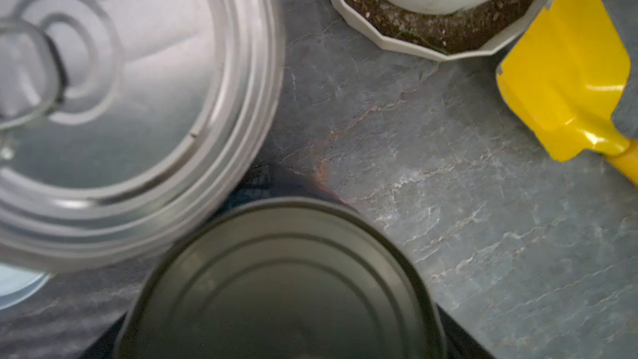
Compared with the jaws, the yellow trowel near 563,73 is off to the right.
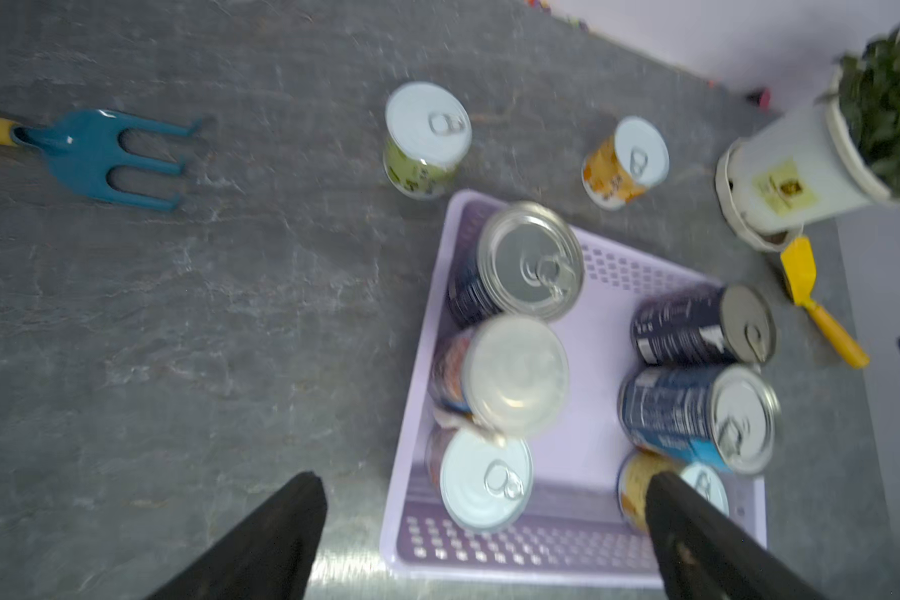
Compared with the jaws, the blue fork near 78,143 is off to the left.
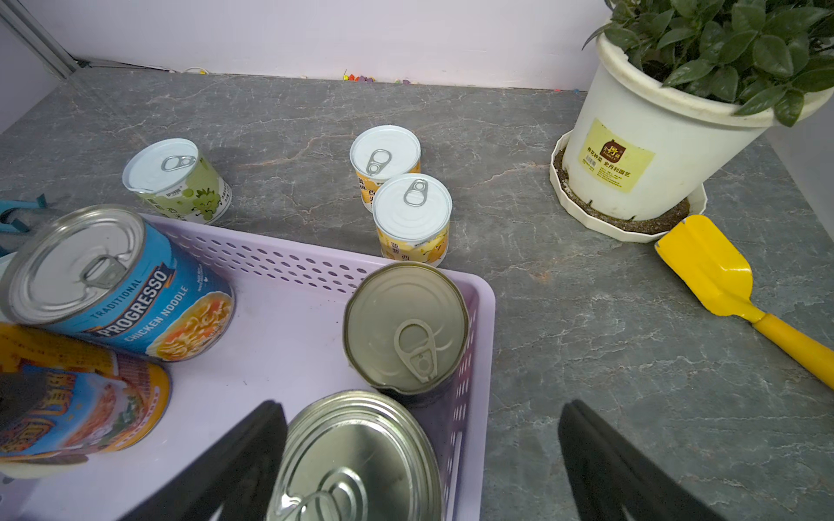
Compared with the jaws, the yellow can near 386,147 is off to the left.
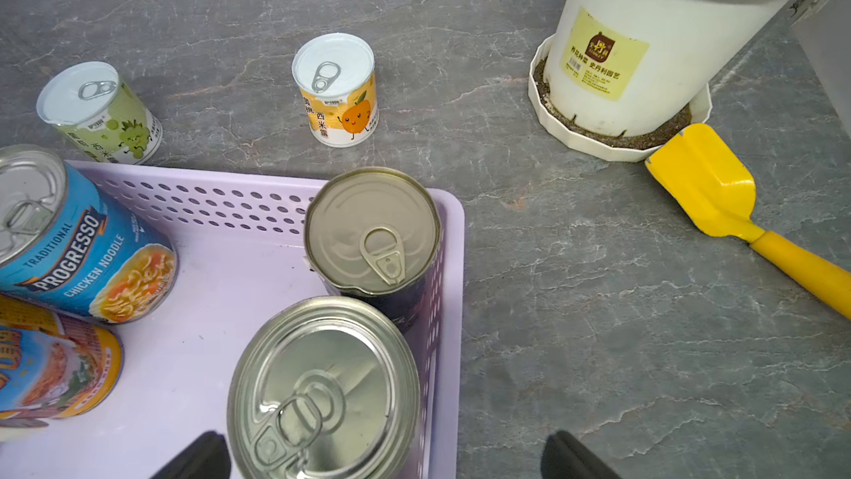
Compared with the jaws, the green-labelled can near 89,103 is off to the left.
